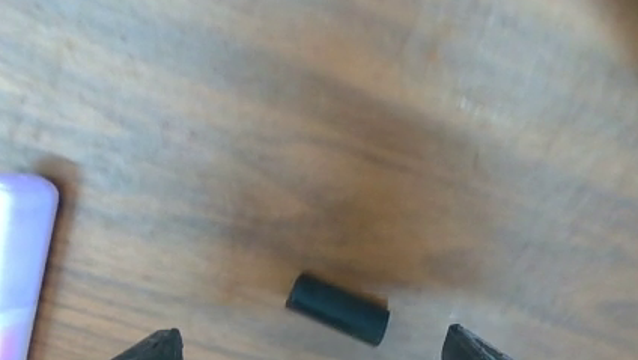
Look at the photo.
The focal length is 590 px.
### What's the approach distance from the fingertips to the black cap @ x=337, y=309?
It's 2.4 centimetres.

